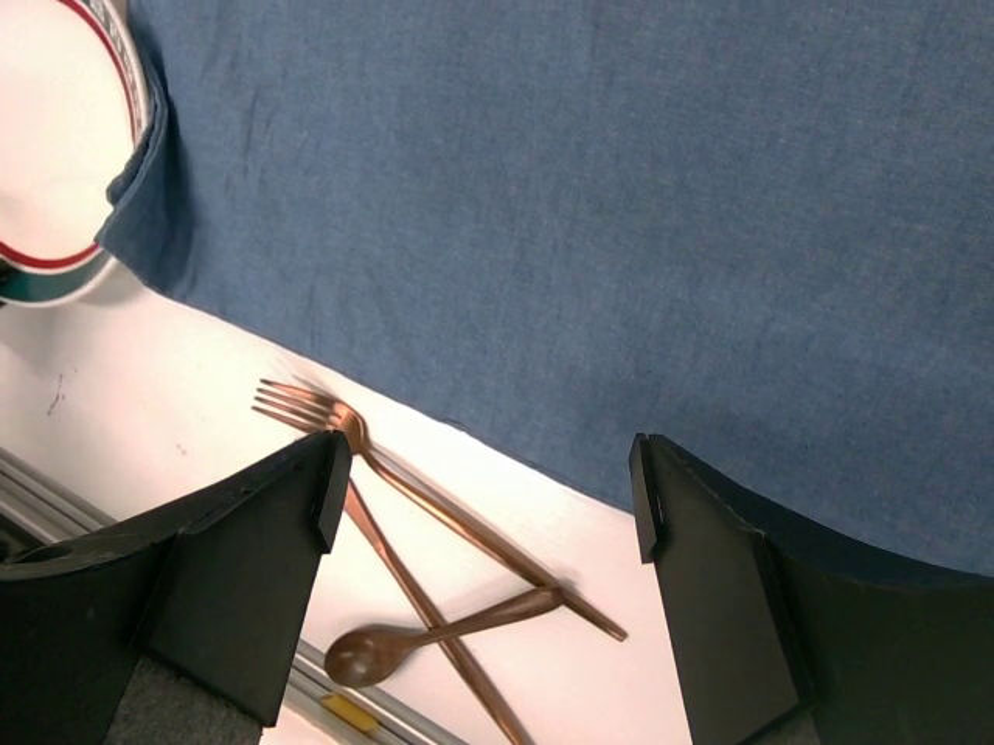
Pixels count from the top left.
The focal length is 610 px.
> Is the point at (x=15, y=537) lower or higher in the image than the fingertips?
lower
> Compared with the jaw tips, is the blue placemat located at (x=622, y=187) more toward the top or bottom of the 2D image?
top
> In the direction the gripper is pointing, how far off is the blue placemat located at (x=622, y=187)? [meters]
0.118
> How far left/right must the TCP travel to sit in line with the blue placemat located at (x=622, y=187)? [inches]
right: 1.8
